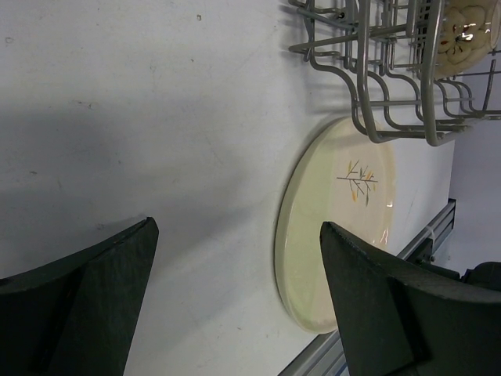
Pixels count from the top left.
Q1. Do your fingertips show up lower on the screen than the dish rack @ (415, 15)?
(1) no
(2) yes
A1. 2

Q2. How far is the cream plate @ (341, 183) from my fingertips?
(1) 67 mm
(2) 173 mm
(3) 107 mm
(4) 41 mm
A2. 2

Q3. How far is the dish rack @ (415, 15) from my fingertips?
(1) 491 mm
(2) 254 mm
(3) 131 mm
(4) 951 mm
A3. 3

